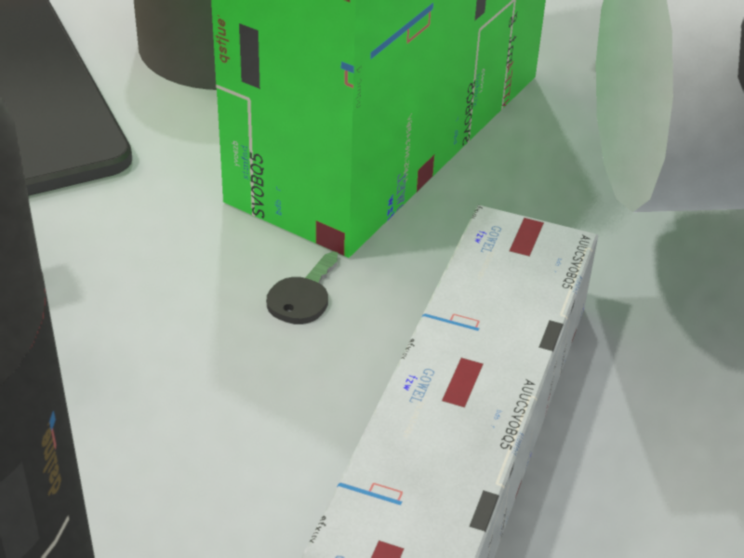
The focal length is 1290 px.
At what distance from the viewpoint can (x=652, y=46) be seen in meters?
0.389

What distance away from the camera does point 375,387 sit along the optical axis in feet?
1.443

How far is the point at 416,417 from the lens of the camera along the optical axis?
382mm

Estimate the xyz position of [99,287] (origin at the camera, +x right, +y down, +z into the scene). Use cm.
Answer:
(-10.0, 0.3, 47.3)

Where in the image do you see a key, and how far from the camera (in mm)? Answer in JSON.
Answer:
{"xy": [301, 294], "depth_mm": 469}

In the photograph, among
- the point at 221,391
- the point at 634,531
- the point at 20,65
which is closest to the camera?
the point at 634,531

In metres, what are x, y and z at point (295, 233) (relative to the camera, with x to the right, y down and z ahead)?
(-0.030, -0.017, 0.498)

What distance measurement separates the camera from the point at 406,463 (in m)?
0.368

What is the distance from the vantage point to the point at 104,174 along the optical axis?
52.0 cm

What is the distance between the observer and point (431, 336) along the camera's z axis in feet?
1.338

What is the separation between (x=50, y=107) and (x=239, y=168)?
4.05 inches

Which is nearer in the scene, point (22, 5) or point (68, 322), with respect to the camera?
point (68, 322)

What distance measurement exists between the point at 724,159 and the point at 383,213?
0.508ft

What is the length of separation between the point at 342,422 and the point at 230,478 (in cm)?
4.3

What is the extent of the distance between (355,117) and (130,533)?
160mm

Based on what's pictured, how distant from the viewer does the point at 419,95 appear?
1.598ft

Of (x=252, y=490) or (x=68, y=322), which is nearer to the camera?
(x=252, y=490)

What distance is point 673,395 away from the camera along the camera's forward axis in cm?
44.1
